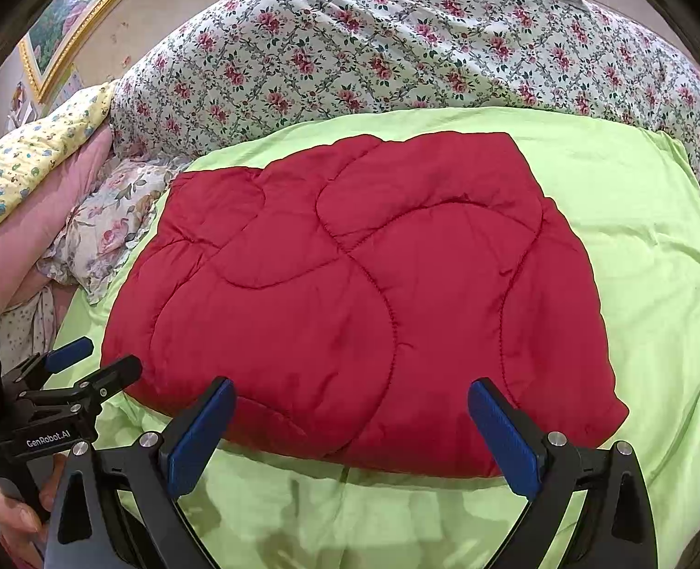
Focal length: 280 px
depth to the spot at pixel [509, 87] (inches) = 15.2
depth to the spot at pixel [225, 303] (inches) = 7.5
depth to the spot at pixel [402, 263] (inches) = 6.8
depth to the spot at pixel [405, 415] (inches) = 5.3
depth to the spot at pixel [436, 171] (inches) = 8.4
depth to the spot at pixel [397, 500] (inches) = 6.3
